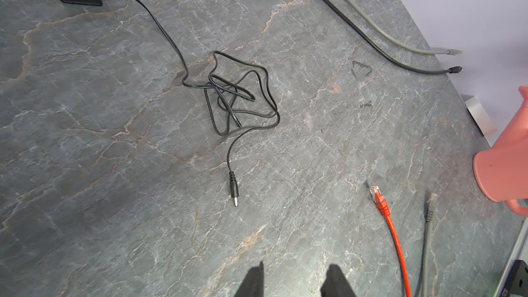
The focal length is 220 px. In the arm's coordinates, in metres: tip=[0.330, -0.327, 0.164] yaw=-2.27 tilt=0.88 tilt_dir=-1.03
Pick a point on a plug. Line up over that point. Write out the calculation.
Plug: pixel (233, 177)
Spot straight below the gripper: (236, 258)
Gap right in the picture ≈ -0.012 m
Gap up in the picture ≈ 0.076 m
Picture right, in the arm's axes = (cos(yaw), sin(yaw)) = (cos(-2.27), sin(-2.27)) = (-0.644, -0.765)
Picture up, in the arm's axes = (-sin(yaw), cos(yaw)) = (0.765, -0.644)
Move = gap right * picture right + gap up * picture up = -0.012 * (-0.644, -0.765) + 0.076 * (0.765, -0.644) = (0.066, -0.040) m
New position = tip + move = (0.330, -0.327) + (0.066, -0.040) = (0.396, -0.367) m
Distance to move = sqrt(0.066^2 + (-0.040)^2) = 0.077 m
Already lined up (within 0.02 m)? 0.077 >= 0.02, so no
